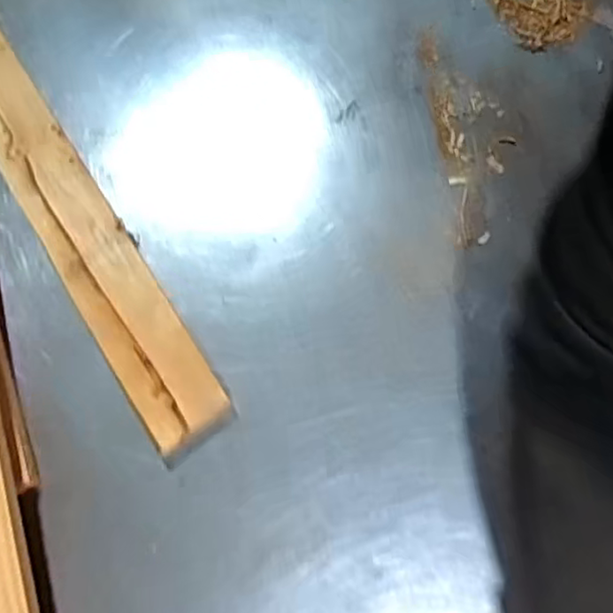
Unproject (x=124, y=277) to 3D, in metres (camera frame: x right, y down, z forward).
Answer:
(-0.140, -0.027, 0.511)

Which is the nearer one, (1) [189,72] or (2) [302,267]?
(2) [302,267]

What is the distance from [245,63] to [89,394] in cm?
31.2

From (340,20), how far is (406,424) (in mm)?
376

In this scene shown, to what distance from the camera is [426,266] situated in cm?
49.0

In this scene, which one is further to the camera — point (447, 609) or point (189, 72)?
point (189, 72)

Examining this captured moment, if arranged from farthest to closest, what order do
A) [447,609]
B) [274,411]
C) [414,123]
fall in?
[414,123], [274,411], [447,609]

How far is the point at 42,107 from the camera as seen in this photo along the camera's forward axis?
0.573 m

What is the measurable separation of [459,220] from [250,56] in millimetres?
254

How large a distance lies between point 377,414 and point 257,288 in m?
0.132

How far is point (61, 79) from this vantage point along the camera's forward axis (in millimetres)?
581

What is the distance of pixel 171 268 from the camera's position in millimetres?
524

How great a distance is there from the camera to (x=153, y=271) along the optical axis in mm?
522

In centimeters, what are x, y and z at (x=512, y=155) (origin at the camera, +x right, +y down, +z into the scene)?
(17.5, -12.8, 50.8)

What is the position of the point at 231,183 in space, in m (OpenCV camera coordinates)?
(-0.063, -0.107, 0.536)

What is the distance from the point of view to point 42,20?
58.8 cm

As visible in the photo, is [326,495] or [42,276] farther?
[42,276]

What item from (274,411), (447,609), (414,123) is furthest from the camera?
(414,123)

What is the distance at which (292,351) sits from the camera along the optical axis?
1.615ft

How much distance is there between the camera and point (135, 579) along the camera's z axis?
45.9cm

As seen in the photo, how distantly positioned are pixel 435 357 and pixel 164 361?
0.647 feet

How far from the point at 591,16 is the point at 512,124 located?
144 mm

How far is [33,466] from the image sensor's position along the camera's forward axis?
48.5cm
